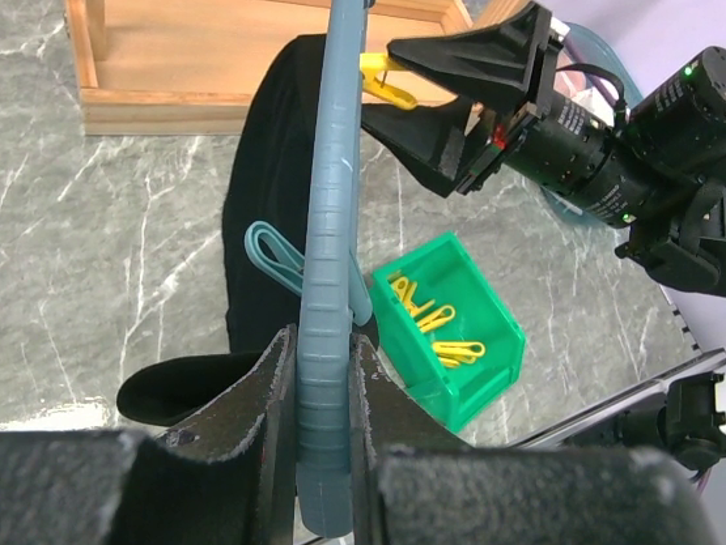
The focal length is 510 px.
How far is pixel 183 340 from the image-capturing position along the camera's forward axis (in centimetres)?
47.6

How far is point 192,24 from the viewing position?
2.075 ft

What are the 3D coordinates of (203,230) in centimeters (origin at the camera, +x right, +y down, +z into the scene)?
(-16.6, -4.4, 53.0)

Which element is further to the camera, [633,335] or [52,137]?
[633,335]

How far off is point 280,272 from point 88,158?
42.7cm

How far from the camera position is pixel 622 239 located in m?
0.824

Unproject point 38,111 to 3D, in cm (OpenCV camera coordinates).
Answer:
(-32.9, -16.3, 50.9)

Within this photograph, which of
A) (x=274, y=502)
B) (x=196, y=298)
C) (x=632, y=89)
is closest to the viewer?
(x=274, y=502)

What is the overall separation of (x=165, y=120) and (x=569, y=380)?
0.572 metres

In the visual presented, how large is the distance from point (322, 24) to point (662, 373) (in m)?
0.696

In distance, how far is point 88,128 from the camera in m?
0.512

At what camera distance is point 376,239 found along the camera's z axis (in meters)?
0.619

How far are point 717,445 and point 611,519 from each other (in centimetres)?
62.3

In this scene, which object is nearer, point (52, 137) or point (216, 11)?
point (52, 137)

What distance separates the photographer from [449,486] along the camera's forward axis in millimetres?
32

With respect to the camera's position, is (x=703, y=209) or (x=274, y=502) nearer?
(x=274, y=502)

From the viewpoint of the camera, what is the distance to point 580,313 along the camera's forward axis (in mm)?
714

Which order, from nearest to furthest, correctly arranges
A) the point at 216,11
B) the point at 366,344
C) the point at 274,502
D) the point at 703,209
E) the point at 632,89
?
the point at 274,502
the point at 366,344
the point at 703,209
the point at 216,11
the point at 632,89

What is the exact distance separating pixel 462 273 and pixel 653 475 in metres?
0.539

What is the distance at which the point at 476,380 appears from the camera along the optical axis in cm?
56.9

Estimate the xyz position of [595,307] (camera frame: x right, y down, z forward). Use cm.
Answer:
(33.0, 5.0, 73.1)

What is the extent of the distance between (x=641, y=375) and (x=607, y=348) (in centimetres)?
6.5

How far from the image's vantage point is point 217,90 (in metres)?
0.606
